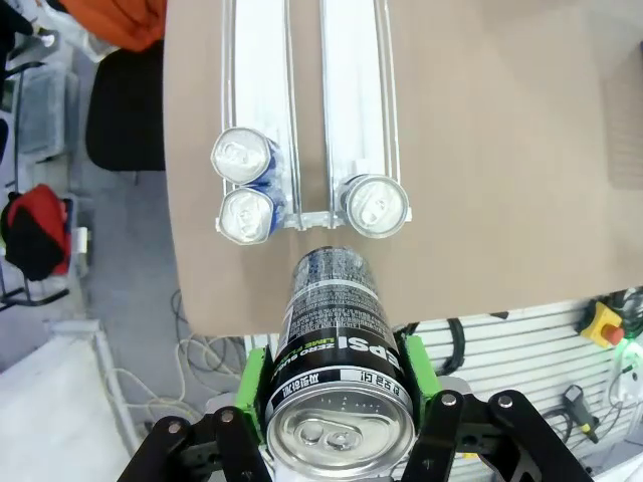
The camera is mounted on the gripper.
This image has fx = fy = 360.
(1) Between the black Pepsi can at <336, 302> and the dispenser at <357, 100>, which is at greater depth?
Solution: the dispenser
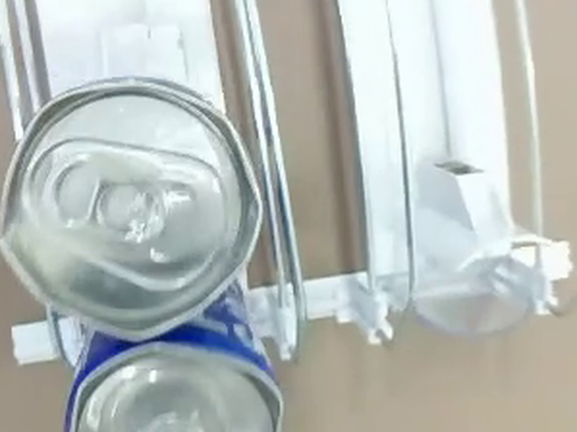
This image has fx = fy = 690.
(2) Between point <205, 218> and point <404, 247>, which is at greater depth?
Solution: point <404, 247>
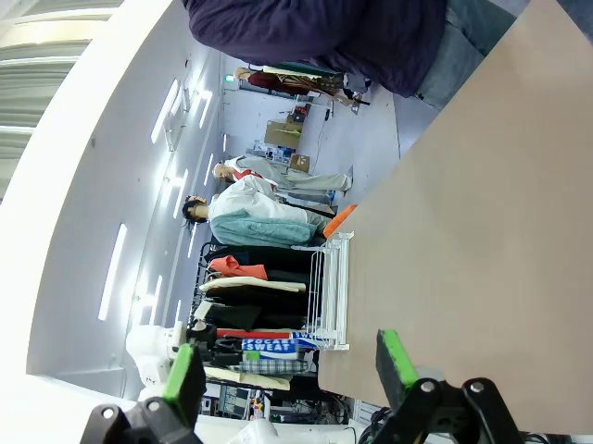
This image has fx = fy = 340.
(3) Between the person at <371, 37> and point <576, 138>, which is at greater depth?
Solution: the person at <371, 37>
